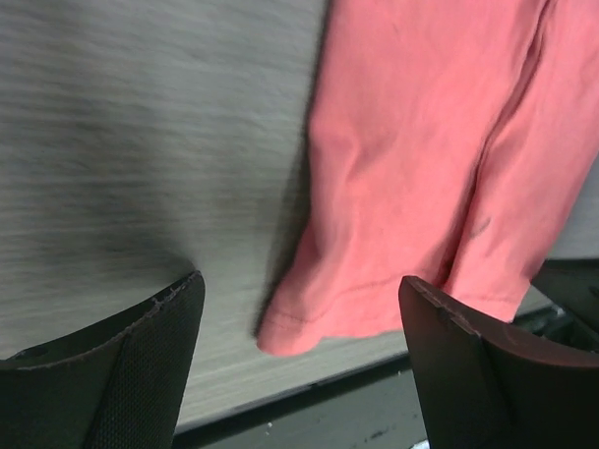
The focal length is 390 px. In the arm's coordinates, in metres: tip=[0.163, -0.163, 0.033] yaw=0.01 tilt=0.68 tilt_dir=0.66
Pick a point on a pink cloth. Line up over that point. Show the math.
Pink cloth: at (465, 109)
Where the gripper would land: (275, 255)
Offset right in the image ≈ 0.107 m
Offset up in the image ≈ 0.052 m
Image right, in the arm's axes = (cos(yaw), sin(yaw)) = (cos(0.01), sin(0.01)) = (1.000, 0.010)
Image up, in the arm's axes = (-sin(yaw), cos(yaw)) = (-0.010, 1.000)
Move = offset right × image right + offset up × image up = 0.107 × (1.000, 0.010) + 0.052 × (-0.010, 1.000) = (0.106, 0.053) m
Target = tip + move = (0.163, -0.163) + (0.106, 0.053) = (0.269, -0.110) m
Length of the move = √(0.106² + 0.053²) = 0.119 m
Lined up to begin with (within 0.02 m)? 0.119 ≥ 0.02, so no
